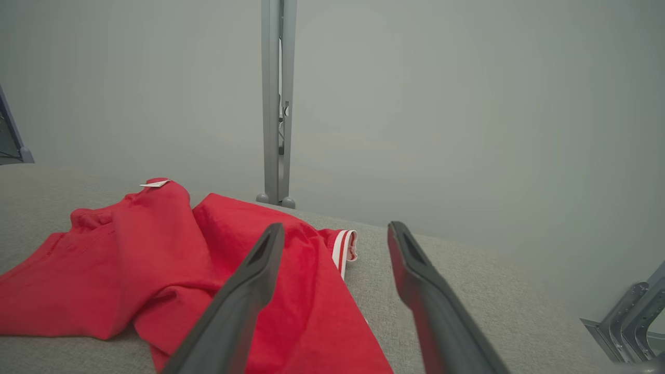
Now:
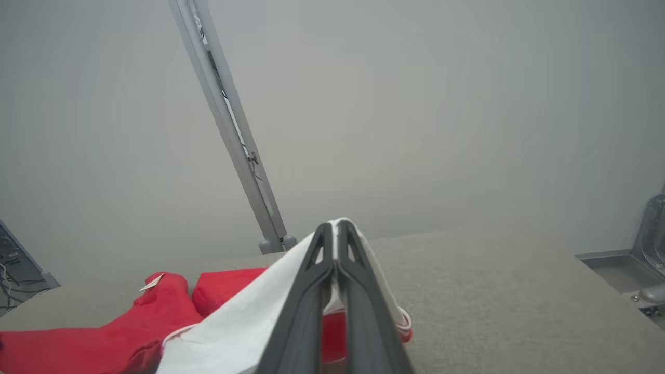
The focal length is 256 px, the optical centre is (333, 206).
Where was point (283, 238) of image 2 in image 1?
[283, 199]
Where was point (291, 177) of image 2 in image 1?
[314, 145]
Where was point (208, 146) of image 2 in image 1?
[244, 83]
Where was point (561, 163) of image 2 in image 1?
[572, 226]
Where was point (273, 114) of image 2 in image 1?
[322, 75]
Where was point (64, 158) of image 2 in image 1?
[90, 39]
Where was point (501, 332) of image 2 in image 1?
[499, 352]
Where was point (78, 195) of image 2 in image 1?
[91, 83]
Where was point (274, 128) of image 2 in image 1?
[317, 89]
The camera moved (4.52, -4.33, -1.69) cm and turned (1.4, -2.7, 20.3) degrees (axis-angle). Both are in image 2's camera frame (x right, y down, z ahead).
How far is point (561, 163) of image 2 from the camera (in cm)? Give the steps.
In image 1: (572, 226)
Lens distortion: too large to triangulate
Depth by eye: about 57.9 cm
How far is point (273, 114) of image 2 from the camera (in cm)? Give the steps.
In image 1: (322, 75)
Lens distortion: small
Without the rotation = (322, 75) rotated by (-1.4, 2.7, -20.3) degrees = (291, 93)
Disparity in y = 93 - 114 = -21 px
Pixels from centre = 93 - 206 = -113 px
Depth = (focal length * move down - pixels from centre * move ahead) / disparity = (256 * (-4.33) - (-113) * (-1.69)) / (-21) = (-1108.48 - 190.97) / (-21) = -1299.45 / (-21) = 61.9 cm
